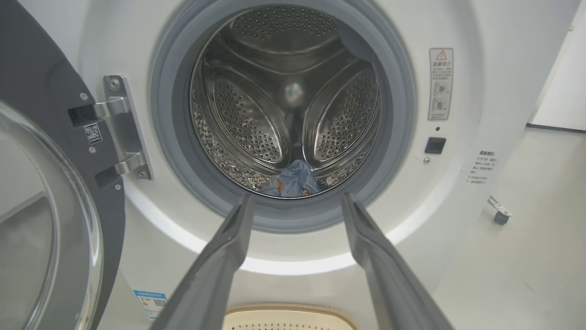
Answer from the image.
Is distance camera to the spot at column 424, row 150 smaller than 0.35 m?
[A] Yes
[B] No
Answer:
A
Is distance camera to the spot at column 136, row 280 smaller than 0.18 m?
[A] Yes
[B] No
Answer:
B
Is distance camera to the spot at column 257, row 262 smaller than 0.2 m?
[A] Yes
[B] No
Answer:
B
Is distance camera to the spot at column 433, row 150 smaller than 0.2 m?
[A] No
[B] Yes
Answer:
A
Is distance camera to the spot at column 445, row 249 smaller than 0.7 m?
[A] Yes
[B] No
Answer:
A
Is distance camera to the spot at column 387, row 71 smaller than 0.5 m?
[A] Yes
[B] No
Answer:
A
